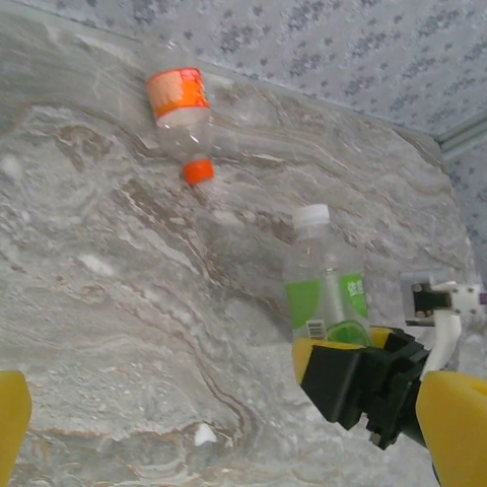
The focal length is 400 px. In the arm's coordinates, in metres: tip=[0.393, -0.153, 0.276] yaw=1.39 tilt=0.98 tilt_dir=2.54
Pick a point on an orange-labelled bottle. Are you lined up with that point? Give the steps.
Orange-labelled bottle: pixel (179, 113)
Going straight down, the gripper lands at: (46, 409)
Gap right in the picture ≈ 0.072 m
Gap up in the picture ≈ 0.271 m
Picture right, in the arm's axes = (cos(yaw), sin(yaw)) = (cos(1.39), sin(1.39)) = (0.180, 0.984)
Picture up, in the arm's axes = (-sin(yaw), cos(yaw)) = (-0.984, 0.180)
Move = gap right × picture right + gap up × picture up = 0.072 × (0.180, 0.984) + 0.271 × (-0.984, 0.180) = (-0.254, 0.120) m
New position = tip + move = (0.393, -0.153) + (-0.254, 0.120) = (0.139, -0.033) m
Distance to move = √((-0.254)² + 0.120²) = 0.281 m
Lined up (within 0.02 m)? 0.281 ≥ 0.02, so no
